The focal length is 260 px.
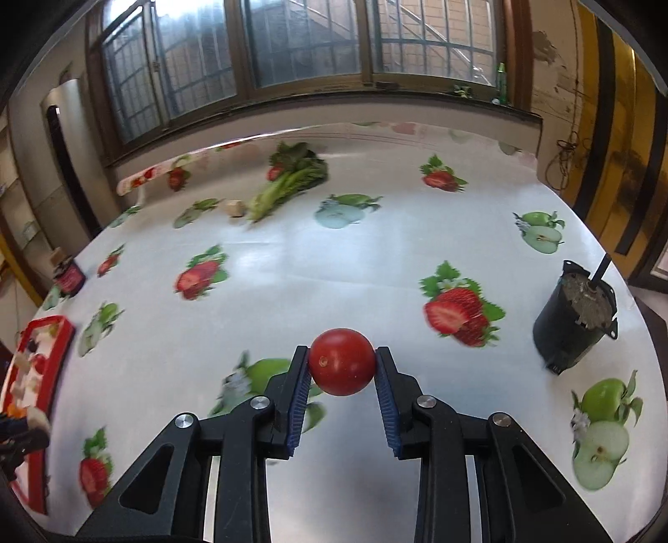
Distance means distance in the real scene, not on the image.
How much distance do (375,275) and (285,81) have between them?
1325mm

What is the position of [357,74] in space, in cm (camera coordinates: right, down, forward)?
(7.7, -97.0, 86.8)

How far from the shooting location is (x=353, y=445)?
0.445 feet

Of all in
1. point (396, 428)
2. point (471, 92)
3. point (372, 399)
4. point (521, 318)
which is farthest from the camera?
point (471, 92)

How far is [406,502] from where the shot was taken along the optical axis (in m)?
0.106

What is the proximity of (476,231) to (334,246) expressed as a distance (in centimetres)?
17.0

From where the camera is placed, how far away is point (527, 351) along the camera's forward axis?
0.528 feet

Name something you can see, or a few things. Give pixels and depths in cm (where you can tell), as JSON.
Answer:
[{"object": "black motor-like can", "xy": [572, 318]}, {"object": "red tomato", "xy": [342, 361], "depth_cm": 10.2}]

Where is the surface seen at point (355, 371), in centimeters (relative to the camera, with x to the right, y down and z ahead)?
(0.6, 3.4, 10.2)

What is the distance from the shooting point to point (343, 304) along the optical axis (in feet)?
0.699

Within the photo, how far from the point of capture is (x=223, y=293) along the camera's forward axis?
0.235 m

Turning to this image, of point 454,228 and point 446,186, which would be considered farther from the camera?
point 446,186

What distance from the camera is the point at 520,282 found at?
0.688 feet

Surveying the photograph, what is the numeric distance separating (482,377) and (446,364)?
3.0 cm

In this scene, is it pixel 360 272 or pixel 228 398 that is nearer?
pixel 228 398

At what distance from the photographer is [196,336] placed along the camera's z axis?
20.0cm

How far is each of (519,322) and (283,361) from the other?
0.196m

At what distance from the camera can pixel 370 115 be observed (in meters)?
0.916
